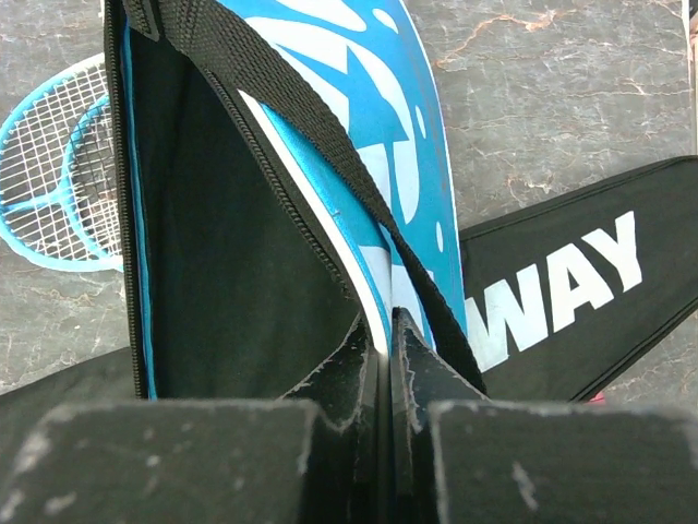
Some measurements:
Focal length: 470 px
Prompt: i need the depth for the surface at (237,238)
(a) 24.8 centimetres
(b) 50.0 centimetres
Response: (a)

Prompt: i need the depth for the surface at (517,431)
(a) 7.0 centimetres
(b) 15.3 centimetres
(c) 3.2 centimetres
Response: (c)

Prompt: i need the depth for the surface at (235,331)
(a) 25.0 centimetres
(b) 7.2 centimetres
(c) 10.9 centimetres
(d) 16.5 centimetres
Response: (a)

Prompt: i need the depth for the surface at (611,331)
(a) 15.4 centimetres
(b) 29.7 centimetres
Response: (b)

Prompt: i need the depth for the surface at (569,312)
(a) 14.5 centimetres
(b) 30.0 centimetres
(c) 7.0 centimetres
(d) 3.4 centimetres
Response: (b)

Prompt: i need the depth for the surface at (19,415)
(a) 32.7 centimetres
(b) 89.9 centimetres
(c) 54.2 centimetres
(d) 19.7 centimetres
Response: (a)

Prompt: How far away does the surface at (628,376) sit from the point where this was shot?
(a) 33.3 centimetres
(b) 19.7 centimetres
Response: (a)

